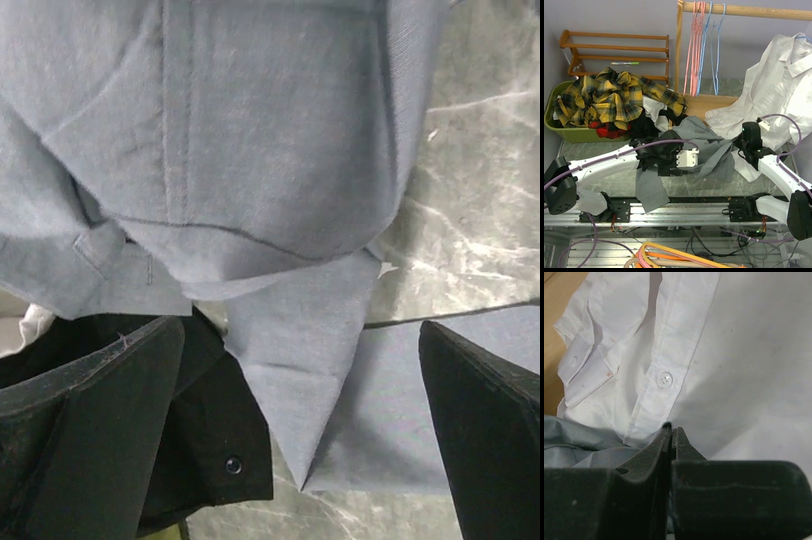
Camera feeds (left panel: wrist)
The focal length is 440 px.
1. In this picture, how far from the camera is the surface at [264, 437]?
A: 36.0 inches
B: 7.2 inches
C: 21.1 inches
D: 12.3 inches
D
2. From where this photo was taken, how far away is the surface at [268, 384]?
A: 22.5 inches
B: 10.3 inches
B
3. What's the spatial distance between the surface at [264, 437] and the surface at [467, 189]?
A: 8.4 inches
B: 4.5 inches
A
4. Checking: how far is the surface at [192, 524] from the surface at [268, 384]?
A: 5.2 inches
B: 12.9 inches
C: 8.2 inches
C
